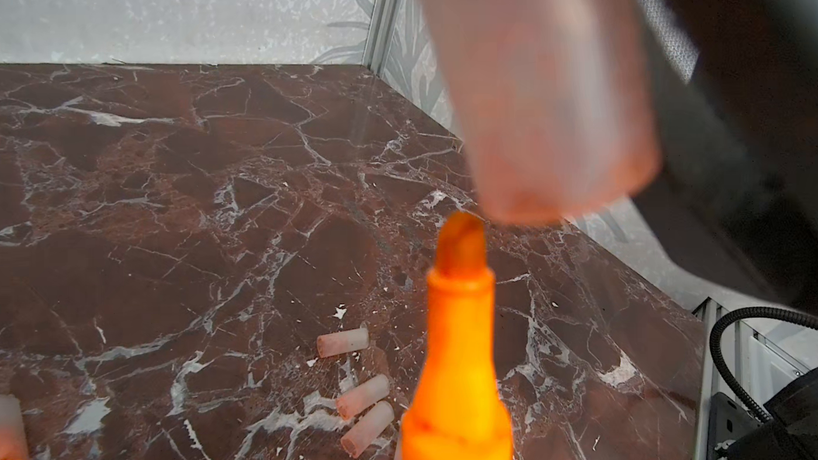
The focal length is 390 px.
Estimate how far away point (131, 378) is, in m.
0.235
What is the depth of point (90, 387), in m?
0.224
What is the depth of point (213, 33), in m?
0.541
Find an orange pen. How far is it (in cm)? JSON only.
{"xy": [457, 450], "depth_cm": 4.7}
